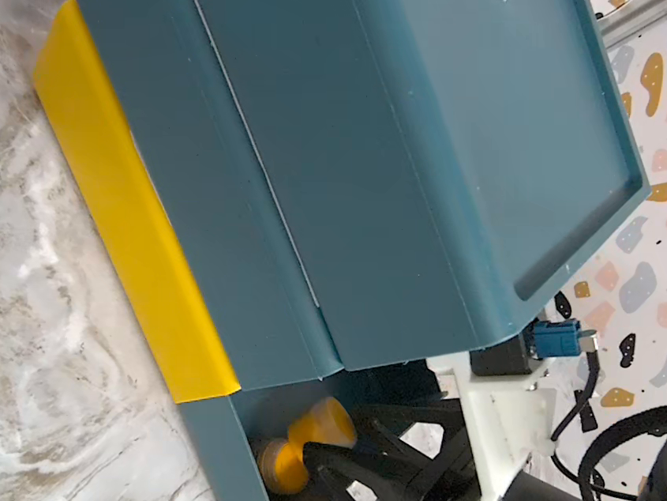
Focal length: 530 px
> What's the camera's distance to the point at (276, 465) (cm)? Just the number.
30.5
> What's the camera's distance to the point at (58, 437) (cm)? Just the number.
26.6
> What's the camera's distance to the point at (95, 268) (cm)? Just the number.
31.1
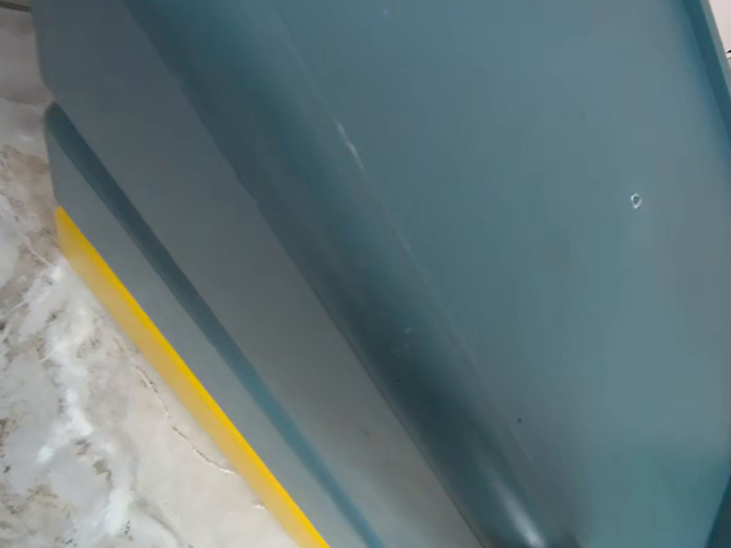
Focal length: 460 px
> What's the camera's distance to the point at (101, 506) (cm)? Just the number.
23.8
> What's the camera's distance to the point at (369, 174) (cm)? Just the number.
8.3
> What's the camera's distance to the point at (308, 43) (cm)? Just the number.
8.3
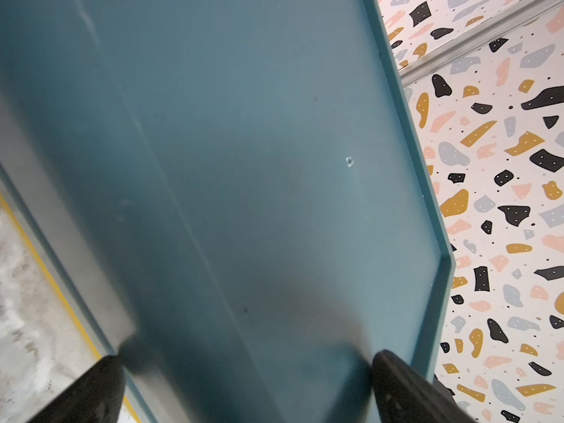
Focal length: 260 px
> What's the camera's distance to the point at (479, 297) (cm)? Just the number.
60.5
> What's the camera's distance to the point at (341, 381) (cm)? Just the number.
9.2
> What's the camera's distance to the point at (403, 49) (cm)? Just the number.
50.9
